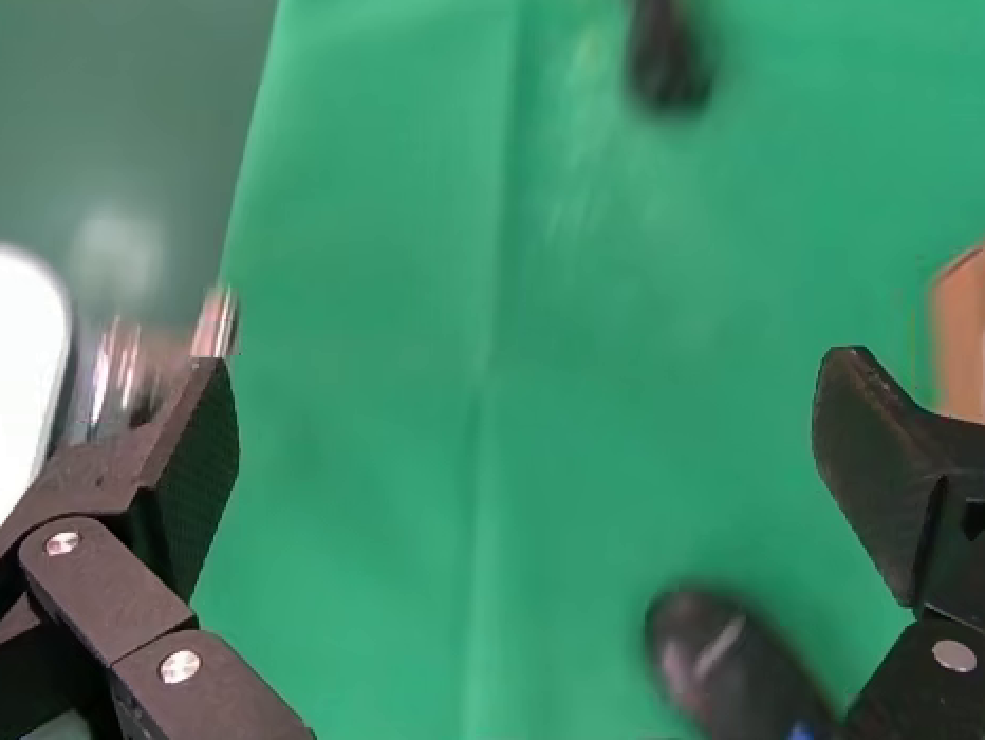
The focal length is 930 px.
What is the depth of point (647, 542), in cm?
46.4
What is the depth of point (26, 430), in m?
0.451
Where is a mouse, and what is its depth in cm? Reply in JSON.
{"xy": [734, 671], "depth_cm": 41.4}
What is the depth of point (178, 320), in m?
0.483
